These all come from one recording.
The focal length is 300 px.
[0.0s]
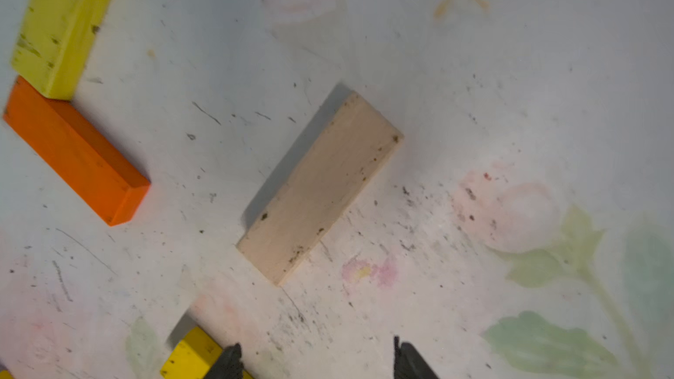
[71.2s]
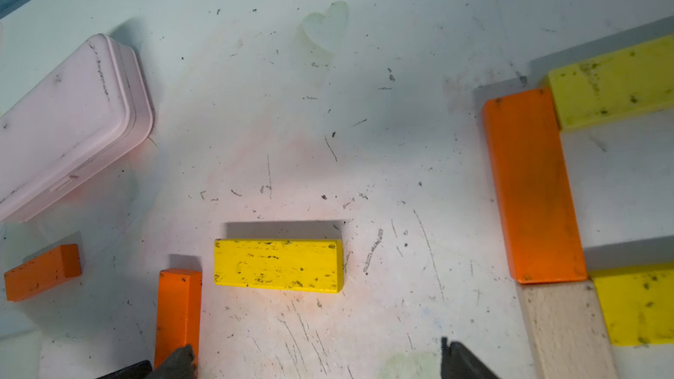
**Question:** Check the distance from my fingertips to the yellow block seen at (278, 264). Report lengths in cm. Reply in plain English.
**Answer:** That's about 9.9 centimetres.

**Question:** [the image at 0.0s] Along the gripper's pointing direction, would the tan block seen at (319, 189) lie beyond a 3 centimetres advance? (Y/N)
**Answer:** Y.

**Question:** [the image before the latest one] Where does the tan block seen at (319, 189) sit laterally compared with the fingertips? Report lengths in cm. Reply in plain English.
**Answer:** 0.3 centimetres right to line up with the tan block seen at (319, 189).

